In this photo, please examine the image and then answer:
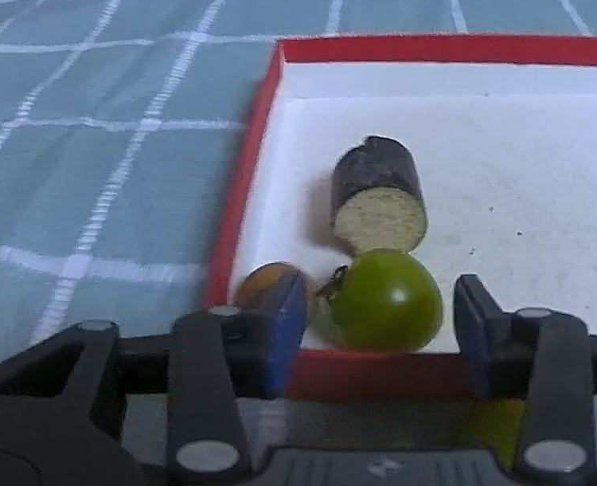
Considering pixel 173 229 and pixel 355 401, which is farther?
pixel 173 229

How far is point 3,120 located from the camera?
1.045 ft

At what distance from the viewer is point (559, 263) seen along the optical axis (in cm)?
21.1

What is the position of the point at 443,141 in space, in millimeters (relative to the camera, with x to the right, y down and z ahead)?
(68, -47, 269)

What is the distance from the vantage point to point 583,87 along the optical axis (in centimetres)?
28.6

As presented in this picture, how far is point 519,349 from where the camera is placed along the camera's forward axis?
0.099m

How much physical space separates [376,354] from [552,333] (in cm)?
6.9

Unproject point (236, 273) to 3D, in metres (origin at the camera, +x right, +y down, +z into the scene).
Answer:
(-0.021, 0.011, 0.201)

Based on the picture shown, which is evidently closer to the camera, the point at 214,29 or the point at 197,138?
the point at 197,138

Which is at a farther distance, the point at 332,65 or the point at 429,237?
the point at 332,65

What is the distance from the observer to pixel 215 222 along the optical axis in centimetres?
24.6

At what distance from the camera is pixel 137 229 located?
0.807ft

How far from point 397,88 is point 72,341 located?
0.787ft

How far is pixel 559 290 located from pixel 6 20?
1.517ft

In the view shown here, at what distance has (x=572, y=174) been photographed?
0.245 meters

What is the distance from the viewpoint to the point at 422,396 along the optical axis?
173 mm

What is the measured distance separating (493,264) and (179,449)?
17.0 cm

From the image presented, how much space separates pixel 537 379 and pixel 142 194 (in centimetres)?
21.5

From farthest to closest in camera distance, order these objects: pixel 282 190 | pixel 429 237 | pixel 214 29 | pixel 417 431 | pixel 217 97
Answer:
pixel 214 29, pixel 217 97, pixel 282 190, pixel 429 237, pixel 417 431

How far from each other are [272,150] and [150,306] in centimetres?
9.7

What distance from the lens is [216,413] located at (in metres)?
0.077

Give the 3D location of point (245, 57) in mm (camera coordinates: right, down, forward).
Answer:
(-34, -112, 351)

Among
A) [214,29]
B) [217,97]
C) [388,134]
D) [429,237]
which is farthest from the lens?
[214,29]
